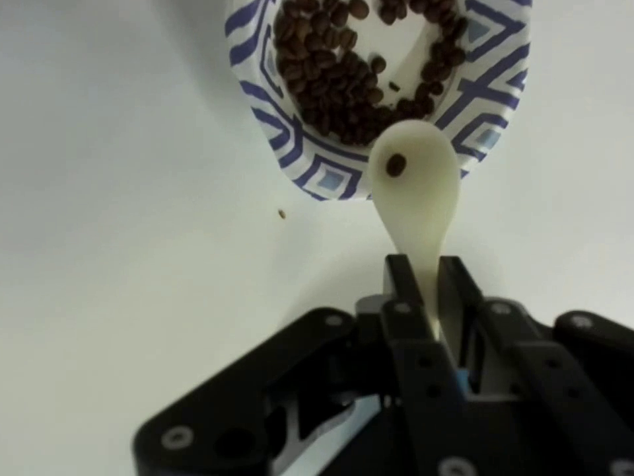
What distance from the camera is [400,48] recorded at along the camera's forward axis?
0.25m

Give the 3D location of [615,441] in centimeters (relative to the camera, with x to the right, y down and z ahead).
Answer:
(4.6, 3.1, 7.3)

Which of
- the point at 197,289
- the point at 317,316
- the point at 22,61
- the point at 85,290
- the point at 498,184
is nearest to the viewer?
the point at 317,316

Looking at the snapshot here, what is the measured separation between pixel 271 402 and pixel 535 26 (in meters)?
0.28

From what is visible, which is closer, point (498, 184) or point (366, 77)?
point (366, 77)

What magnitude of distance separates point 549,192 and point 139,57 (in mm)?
270

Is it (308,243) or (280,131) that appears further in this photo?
(308,243)

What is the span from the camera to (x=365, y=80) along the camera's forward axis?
24.5cm

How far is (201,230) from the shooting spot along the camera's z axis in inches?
9.59

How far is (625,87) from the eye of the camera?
12.83 inches

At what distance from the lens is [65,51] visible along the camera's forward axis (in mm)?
196

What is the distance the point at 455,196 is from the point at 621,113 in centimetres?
22.5

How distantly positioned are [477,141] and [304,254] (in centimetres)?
11.1

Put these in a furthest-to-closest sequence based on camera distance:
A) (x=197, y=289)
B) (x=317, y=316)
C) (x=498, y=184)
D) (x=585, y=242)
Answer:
(x=585, y=242), (x=498, y=184), (x=197, y=289), (x=317, y=316)

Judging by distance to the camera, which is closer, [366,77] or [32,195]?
[32,195]

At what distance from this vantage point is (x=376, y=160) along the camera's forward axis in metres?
0.19

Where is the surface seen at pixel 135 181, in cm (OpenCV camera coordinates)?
(-8.2, -2.6, 22.4)

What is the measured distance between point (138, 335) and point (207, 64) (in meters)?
0.14

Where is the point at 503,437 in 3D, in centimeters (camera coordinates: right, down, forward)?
(3.3, 3.5, 8.5)

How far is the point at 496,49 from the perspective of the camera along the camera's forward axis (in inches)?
9.68

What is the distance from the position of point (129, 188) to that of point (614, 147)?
0.33 m

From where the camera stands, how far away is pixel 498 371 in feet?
0.35

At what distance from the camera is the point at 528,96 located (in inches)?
11.62
